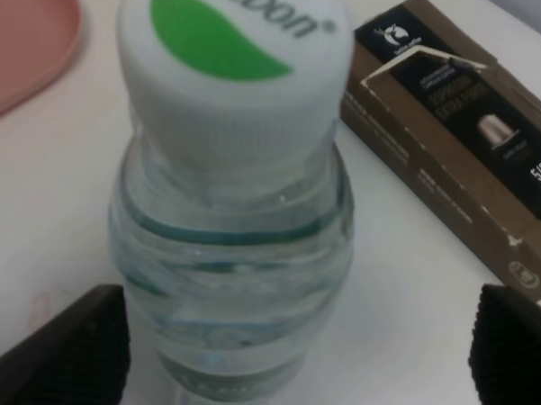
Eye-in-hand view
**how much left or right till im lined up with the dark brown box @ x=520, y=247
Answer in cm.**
Right by 9.2 centimetres.

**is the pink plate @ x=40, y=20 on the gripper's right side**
No.

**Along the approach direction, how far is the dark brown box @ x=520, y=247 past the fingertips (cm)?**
10.1 centimetres.

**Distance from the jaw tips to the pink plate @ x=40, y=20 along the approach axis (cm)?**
20.6 centimetres.

